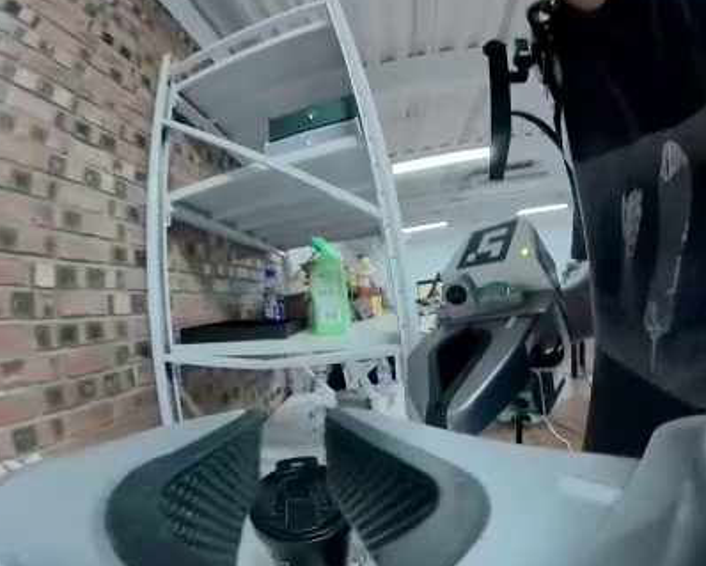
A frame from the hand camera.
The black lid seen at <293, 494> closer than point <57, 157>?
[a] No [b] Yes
[b]
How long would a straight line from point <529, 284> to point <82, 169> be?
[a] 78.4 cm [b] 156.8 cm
[a]
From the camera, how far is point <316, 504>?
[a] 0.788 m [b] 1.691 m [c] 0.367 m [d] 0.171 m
[d]
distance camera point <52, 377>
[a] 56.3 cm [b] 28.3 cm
[b]
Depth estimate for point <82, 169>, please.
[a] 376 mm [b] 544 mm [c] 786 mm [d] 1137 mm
[a]
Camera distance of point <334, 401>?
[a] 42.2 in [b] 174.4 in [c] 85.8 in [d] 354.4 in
[a]
